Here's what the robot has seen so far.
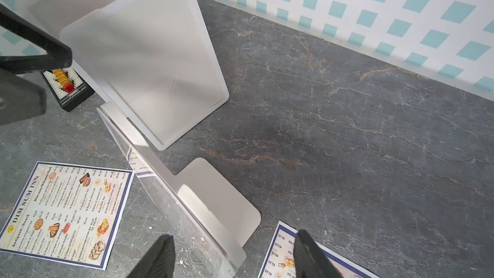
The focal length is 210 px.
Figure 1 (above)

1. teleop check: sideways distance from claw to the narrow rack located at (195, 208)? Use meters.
0.025m to the left
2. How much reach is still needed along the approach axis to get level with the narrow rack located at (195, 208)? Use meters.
About 0.042m
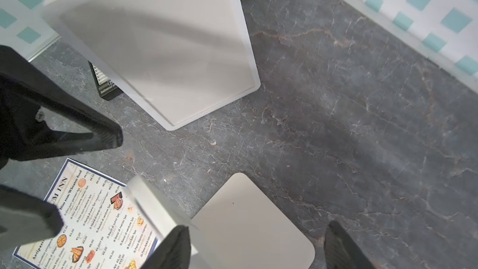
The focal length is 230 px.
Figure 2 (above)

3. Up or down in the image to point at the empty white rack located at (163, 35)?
Up
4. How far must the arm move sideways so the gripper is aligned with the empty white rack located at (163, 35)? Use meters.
0.097m to the left
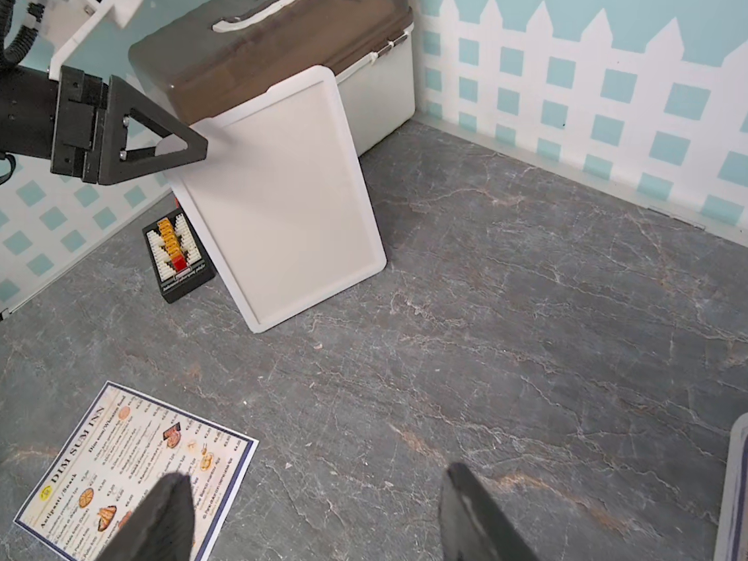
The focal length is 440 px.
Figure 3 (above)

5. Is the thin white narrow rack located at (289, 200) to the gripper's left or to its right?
Left
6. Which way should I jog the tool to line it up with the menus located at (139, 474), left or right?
Left
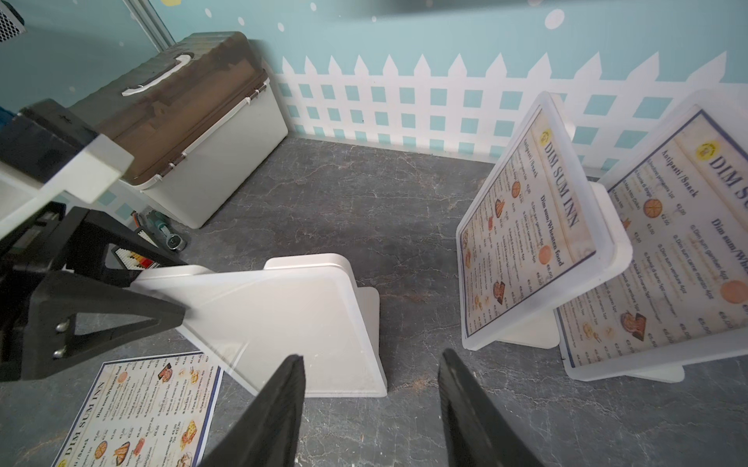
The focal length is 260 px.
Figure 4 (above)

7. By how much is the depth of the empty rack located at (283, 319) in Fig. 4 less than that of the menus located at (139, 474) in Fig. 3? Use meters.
0.224m
